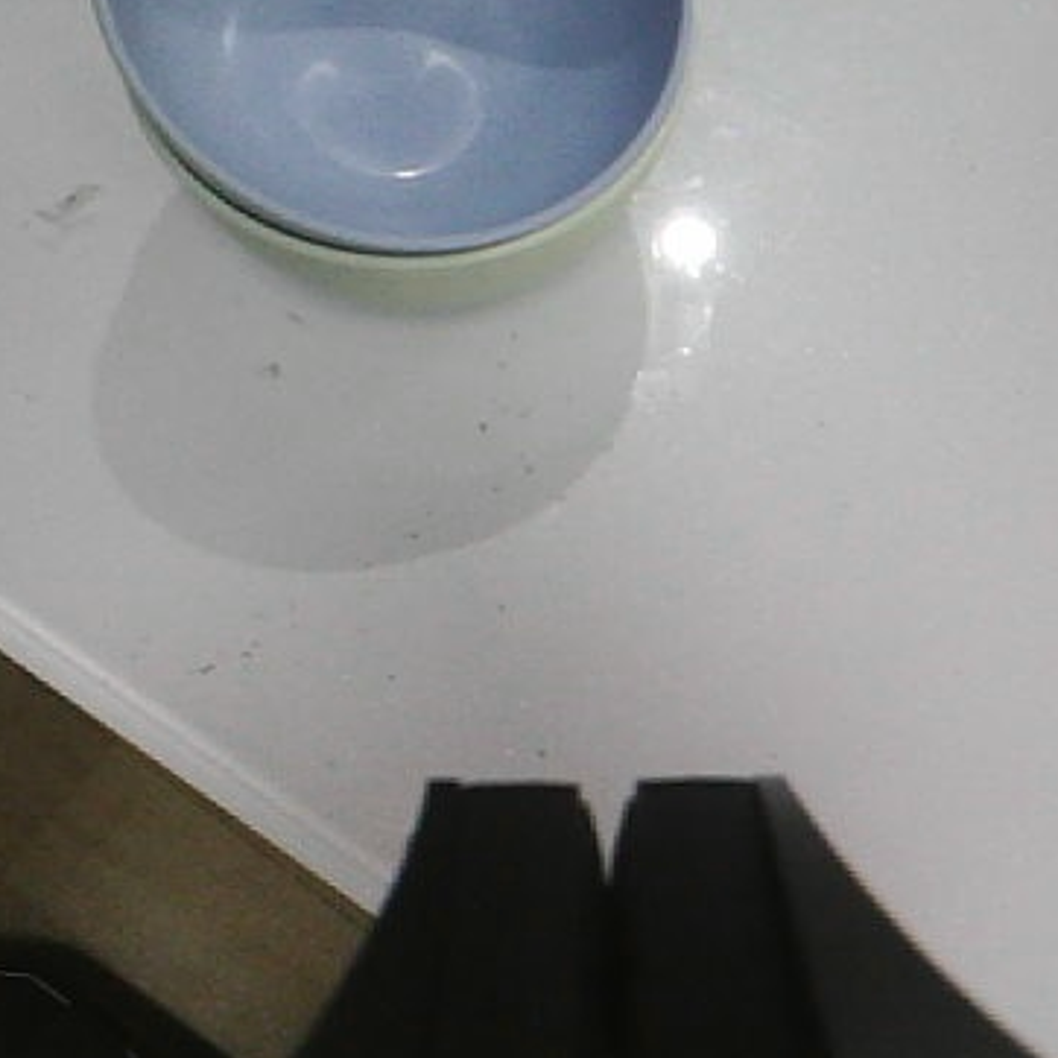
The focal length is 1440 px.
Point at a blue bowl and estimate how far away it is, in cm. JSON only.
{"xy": [398, 39], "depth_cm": 38.4}
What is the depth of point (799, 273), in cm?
38.6
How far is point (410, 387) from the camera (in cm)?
36.9
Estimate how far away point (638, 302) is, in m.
0.38
